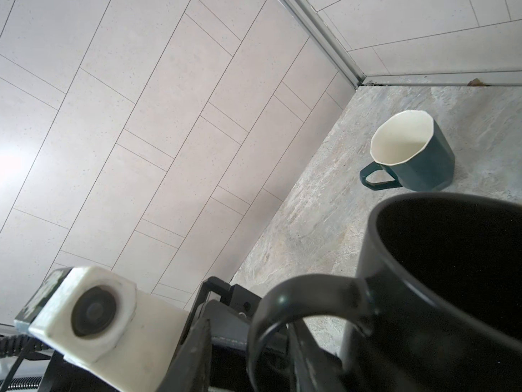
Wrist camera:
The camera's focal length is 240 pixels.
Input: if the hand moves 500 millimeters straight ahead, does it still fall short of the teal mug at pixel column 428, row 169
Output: no
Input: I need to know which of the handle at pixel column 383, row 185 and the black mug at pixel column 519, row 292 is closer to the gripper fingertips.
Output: the black mug
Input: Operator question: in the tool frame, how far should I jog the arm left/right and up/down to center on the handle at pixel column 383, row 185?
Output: right 225 millimeters and down 78 millimeters
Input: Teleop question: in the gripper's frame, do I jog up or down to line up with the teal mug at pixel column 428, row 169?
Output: down
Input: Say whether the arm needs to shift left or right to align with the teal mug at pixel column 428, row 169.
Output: right
